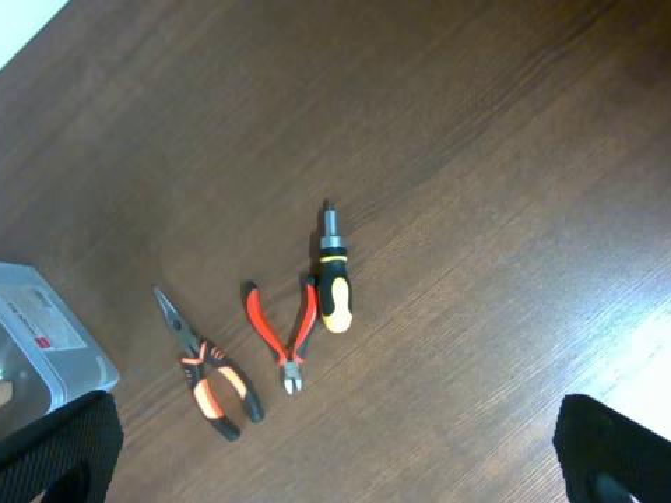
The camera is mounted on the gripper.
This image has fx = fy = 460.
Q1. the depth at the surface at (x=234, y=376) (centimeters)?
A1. 42.4 cm.

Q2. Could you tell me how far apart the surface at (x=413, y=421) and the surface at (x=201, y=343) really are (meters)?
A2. 0.211 m.

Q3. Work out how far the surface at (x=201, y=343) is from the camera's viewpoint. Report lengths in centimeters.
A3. 43.9 cm.

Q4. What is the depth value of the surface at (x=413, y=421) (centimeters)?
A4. 40.9 cm.

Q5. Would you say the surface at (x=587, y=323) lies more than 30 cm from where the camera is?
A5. Yes.

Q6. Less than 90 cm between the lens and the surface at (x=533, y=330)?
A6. Yes.

